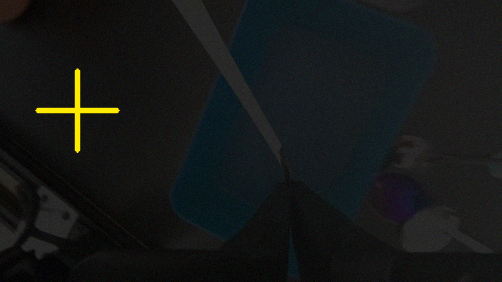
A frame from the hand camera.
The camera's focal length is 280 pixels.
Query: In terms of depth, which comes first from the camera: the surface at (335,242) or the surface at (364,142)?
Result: Going with the surface at (335,242).
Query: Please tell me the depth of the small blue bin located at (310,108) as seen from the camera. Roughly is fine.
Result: Close to 10 inches.
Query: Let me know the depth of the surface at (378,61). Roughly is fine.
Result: 9 inches.
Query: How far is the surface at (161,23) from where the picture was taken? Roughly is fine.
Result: Roughly 11 inches.
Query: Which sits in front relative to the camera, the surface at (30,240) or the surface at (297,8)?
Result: The closer one is the surface at (297,8).
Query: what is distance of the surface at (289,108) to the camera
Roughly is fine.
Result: That's 10 inches.
